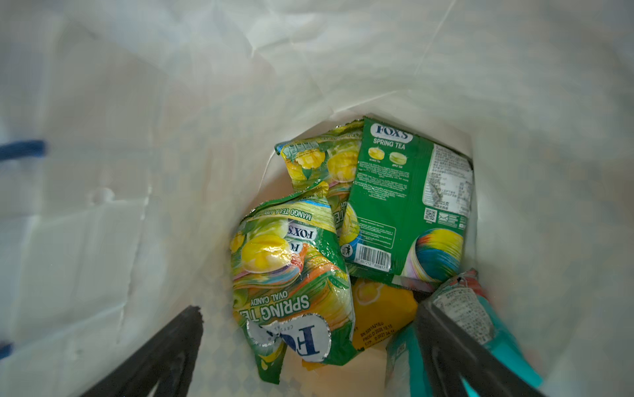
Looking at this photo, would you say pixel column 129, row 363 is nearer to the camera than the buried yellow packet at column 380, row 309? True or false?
true
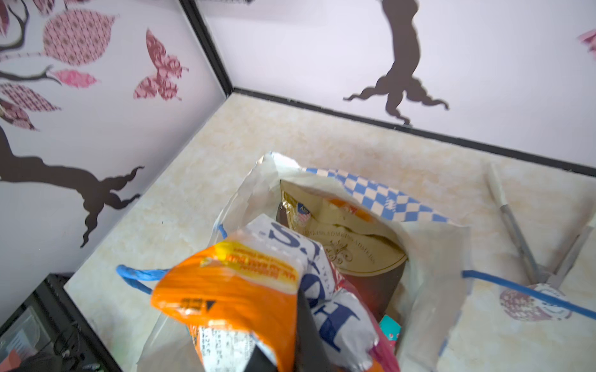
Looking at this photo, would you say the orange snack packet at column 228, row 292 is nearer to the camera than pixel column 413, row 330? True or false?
true
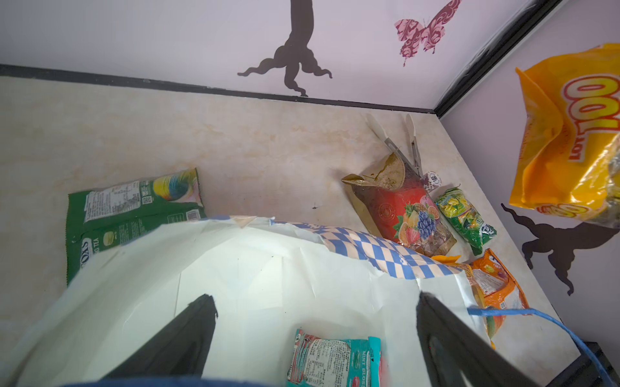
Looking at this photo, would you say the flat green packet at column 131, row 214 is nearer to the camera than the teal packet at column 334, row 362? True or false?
false
